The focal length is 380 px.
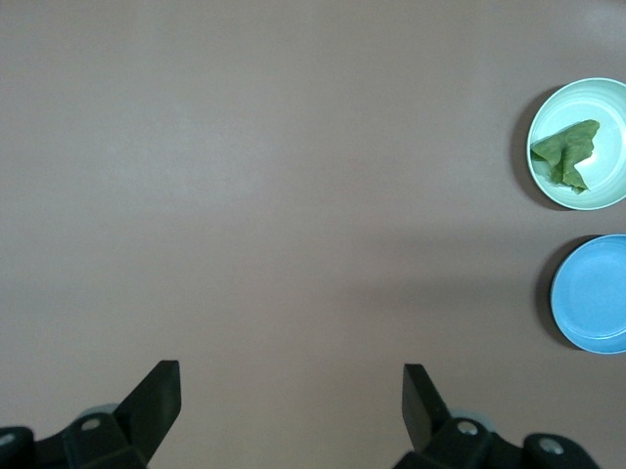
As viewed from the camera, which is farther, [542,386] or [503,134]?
[542,386]

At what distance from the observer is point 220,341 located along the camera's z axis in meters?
0.623

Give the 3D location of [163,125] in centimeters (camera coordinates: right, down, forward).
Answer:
(-23.6, -17.6, 58.5)

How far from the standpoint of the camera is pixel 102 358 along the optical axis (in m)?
0.622

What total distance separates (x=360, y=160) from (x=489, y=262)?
26.9 centimetres

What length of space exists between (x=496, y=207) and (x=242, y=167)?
411 millimetres

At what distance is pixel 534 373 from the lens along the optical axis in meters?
0.640

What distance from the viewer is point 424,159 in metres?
0.598

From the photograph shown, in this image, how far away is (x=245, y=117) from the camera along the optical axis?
0.586 m

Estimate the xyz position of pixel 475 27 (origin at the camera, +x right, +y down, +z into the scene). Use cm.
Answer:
(24.5, -32.5, 57.7)

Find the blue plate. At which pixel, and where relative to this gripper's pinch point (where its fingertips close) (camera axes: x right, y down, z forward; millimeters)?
(592, 292), offset (466, 27, 456)

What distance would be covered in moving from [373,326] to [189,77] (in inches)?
19.28

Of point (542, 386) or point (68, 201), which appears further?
point (542, 386)

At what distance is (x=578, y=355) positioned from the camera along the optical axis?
0.638m

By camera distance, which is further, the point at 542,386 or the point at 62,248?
the point at 542,386

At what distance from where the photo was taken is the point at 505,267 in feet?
2.032

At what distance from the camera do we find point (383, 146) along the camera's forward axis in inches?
23.39

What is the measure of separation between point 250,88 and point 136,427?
1.802ft
